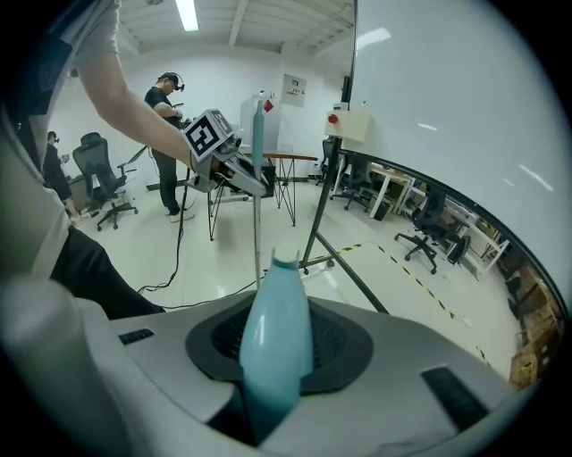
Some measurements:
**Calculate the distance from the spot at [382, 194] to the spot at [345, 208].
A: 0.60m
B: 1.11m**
A: 0.60m

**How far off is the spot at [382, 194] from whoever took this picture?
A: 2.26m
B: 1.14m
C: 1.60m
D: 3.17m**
C: 1.60m

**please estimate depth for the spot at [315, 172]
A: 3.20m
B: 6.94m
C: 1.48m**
A: 3.20m

